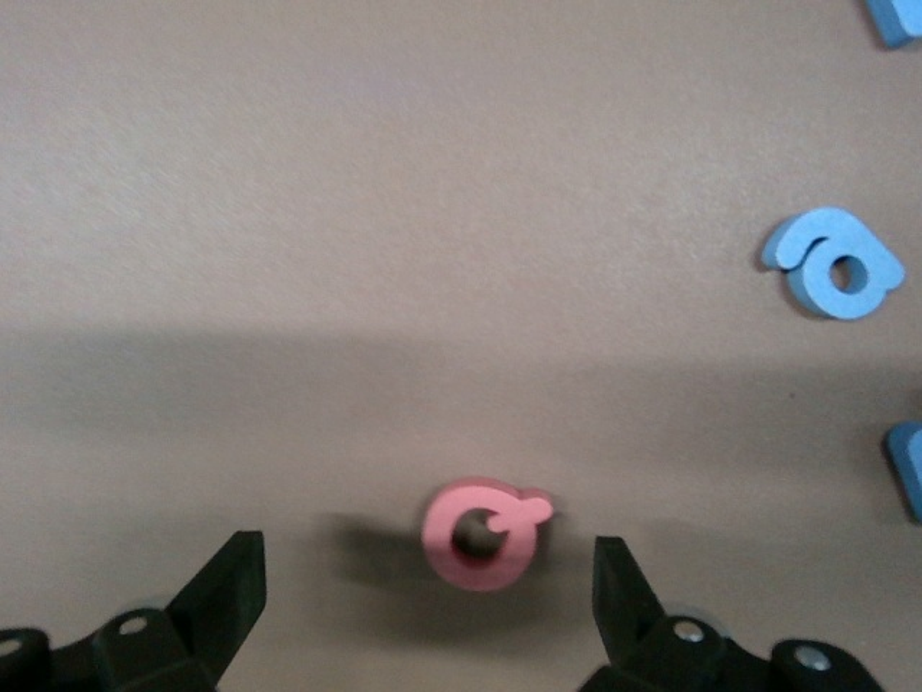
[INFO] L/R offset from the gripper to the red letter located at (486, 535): right: 1.7 centimeters
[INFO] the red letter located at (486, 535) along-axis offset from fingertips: 0.5 centimeters
